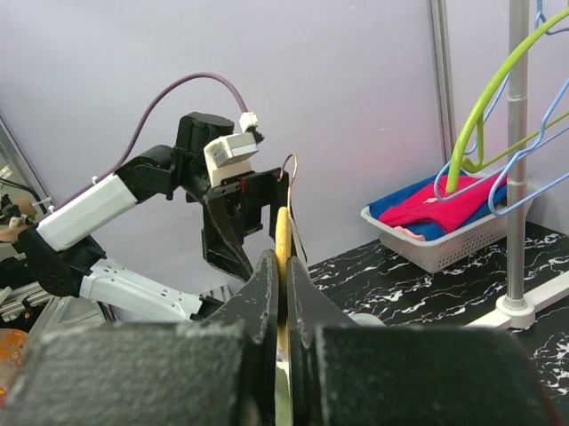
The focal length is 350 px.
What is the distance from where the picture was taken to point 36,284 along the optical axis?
127.6 cm

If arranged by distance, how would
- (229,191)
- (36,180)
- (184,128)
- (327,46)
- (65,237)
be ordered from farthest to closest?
(327,46), (36,180), (65,237), (184,128), (229,191)

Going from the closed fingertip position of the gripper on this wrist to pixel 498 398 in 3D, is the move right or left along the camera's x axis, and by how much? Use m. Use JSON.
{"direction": "right", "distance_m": 0.020}

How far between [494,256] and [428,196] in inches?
8.19

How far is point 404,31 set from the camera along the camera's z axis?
2.837 ft

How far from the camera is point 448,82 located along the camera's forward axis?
91.3 centimetres

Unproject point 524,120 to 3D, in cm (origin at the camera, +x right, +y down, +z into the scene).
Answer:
(31.5, -12.8, 45.7)

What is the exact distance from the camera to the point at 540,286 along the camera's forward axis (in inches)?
24.46

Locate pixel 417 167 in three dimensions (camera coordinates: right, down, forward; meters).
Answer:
(0.371, -0.142, 0.997)

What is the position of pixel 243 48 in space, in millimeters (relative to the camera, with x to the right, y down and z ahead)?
(-101, -380, 781)

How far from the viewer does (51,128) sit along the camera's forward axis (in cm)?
73.0

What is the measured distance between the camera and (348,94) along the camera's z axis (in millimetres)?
878

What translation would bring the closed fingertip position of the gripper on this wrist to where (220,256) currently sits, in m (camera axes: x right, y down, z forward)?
(-0.080, 0.029, 0.278)

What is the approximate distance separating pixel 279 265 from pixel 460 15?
930mm

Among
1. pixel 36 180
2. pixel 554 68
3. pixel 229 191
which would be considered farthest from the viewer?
pixel 36 180

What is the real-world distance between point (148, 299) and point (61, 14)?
584 millimetres

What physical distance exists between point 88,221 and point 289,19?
61.0 cm

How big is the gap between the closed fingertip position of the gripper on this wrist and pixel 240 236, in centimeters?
31.4

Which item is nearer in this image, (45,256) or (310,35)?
(45,256)

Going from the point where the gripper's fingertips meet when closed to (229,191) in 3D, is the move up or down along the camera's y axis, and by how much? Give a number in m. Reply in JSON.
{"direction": "up", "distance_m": 0.050}

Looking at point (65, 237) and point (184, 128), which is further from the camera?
point (65, 237)

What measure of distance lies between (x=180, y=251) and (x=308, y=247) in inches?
13.34

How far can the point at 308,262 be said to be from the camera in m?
0.95

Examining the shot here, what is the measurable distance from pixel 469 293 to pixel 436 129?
500mm

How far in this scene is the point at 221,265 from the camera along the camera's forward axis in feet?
1.42

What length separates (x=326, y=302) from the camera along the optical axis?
9.3 centimetres

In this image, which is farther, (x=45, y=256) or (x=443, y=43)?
(x=443, y=43)
